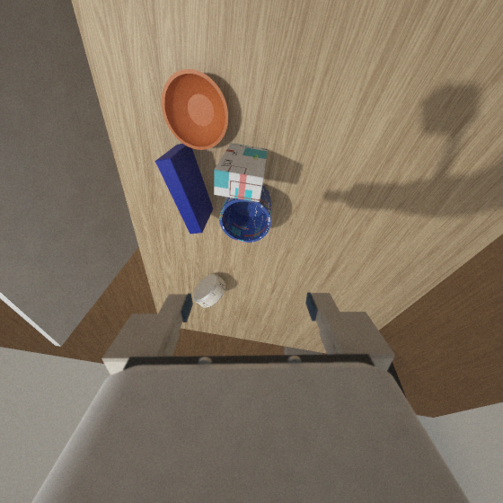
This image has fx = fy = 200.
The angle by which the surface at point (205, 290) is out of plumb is 1 degree.
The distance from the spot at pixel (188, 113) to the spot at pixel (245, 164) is 131 mm.
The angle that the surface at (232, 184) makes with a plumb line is 90 degrees.
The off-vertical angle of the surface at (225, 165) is 0 degrees.
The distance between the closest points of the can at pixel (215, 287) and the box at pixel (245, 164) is 272 mm.
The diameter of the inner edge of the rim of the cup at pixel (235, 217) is 76 mm.
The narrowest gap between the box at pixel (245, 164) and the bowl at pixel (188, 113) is 14 mm.
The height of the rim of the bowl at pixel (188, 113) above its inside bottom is 28 mm.
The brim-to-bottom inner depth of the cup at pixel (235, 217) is 73 mm.
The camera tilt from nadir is 42 degrees.
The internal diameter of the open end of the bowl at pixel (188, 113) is 83 mm.
